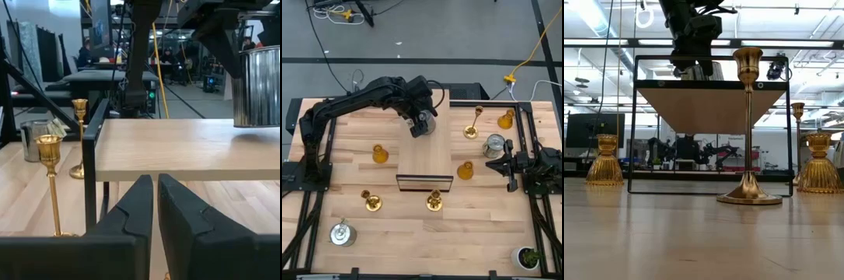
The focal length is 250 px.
I need to know whether the can located at column 266, row 85 is less than 0.2 m from the hand's fingertips. Yes or no?
no

